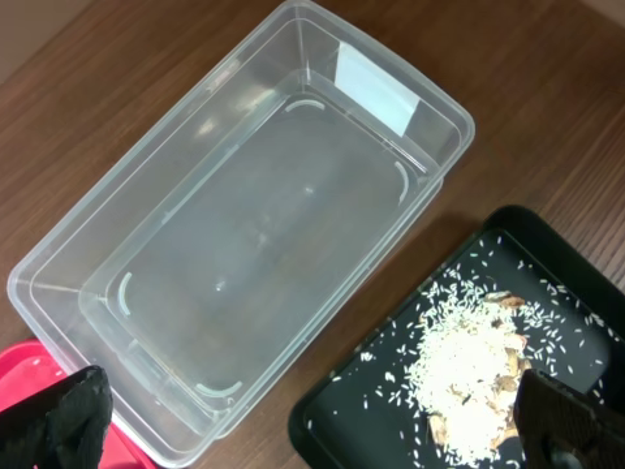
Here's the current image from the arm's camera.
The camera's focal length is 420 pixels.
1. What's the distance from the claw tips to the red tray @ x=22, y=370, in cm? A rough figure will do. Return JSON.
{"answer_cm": 39}
